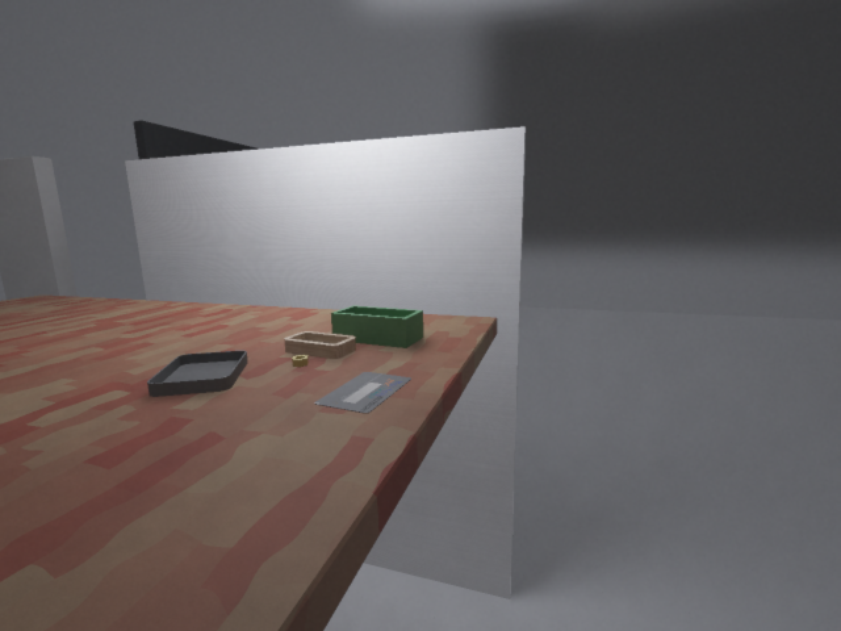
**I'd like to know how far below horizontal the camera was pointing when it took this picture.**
about 12 degrees

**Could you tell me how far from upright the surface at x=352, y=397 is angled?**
about 90 degrees

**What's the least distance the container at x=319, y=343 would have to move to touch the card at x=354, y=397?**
about 6 cm

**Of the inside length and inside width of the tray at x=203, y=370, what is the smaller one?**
about 7 cm

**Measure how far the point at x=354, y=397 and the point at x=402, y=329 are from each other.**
about 16 cm

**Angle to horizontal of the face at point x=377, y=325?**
about 90 degrees

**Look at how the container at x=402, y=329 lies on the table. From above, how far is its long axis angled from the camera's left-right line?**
about 23 degrees

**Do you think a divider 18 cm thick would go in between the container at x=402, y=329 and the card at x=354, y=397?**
nope

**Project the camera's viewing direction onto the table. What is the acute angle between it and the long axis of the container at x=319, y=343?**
about 65 degrees

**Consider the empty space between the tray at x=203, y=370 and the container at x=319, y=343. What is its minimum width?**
about 5 cm

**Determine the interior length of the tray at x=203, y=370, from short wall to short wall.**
about 9 cm

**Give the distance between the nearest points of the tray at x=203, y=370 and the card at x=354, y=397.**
about 10 cm

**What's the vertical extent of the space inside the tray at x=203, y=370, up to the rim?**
about 1 cm

